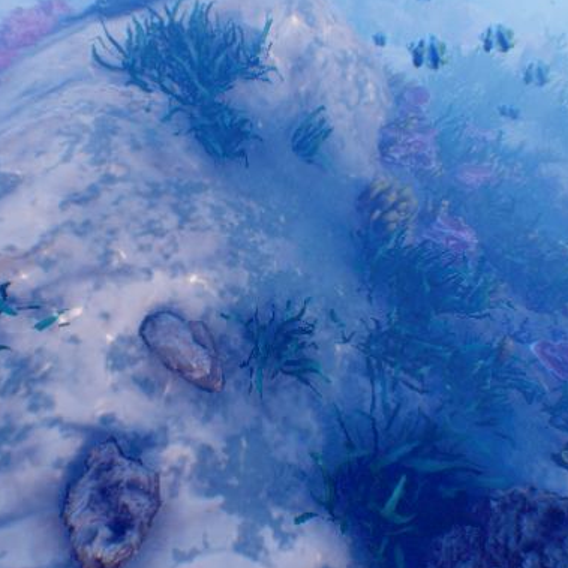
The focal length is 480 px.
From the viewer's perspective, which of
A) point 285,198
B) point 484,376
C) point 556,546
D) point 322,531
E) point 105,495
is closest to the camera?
point 556,546

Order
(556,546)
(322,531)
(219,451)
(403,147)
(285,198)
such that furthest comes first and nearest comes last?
1. (403,147)
2. (285,198)
3. (219,451)
4. (322,531)
5. (556,546)

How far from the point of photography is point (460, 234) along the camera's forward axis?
31.5ft

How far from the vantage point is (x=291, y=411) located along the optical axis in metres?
6.68

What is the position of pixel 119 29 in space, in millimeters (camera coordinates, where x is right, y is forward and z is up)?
(-3419, 9724, 5281)

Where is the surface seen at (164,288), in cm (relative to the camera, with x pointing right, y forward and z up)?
(-167, 663, -5)

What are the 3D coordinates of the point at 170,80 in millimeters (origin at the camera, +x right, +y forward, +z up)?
(-2125, 8780, 3798)

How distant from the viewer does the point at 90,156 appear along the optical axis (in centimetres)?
719

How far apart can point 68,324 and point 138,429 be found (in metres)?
1.61

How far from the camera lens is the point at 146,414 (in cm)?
603

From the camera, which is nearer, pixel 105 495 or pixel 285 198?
pixel 105 495

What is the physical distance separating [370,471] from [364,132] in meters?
7.10

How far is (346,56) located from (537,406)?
767 cm

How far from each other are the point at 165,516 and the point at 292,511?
58.3 inches

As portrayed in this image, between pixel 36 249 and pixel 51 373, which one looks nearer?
pixel 51 373

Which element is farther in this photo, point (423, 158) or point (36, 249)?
point (423, 158)

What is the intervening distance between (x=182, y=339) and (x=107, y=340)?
3.14ft

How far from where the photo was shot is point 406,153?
10.2 metres

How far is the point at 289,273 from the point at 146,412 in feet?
10.5

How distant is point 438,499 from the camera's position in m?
5.60

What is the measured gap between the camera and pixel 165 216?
23.1ft

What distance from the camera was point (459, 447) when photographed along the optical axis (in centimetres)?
697

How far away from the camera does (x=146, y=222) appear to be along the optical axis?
22.5 ft
